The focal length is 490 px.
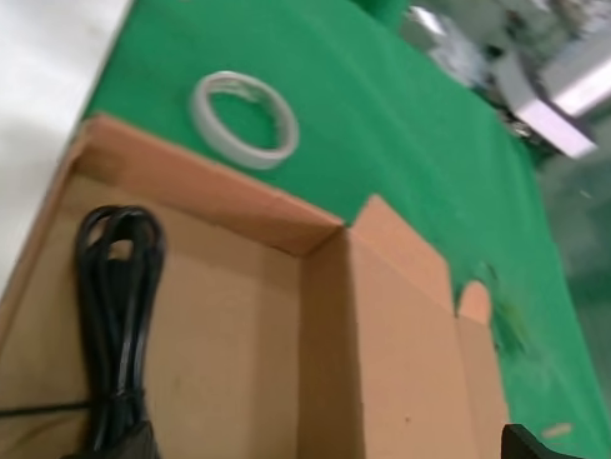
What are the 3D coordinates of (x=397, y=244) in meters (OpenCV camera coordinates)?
(0.074, 0.012, 0.393)

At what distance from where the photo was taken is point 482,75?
2935 millimetres

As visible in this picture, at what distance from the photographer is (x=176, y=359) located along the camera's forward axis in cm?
27.5

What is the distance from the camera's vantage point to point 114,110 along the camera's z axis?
333 mm

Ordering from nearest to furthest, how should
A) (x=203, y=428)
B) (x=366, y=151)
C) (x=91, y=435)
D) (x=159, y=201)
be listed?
(x=91, y=435) < (x=203, y=428) < (x=159, y=201) < (x=366, y=151)

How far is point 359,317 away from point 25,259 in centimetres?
19.1

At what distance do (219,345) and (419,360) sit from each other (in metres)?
0.15

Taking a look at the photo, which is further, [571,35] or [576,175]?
[571,35]

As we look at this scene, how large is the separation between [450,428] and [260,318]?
6.41 inches

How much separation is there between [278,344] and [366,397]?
0.07 m

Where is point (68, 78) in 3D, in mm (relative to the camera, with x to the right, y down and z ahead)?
(-159, -101, 322)

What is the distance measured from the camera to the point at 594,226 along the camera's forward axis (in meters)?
2.92

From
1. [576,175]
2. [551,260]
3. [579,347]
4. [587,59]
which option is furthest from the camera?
[576,175]

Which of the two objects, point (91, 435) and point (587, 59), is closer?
point (91, 435)

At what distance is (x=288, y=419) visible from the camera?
30.1 cm

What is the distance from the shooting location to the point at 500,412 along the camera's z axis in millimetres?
425

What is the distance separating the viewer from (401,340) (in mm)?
343

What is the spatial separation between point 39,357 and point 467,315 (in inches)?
14.28

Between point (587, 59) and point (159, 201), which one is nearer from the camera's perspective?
point (159, 201)

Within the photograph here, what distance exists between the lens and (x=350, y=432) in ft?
0.90

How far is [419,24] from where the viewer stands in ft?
9.03

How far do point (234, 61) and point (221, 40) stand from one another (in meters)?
0.02

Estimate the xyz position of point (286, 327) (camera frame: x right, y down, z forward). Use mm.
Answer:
(-13, 66, 334)
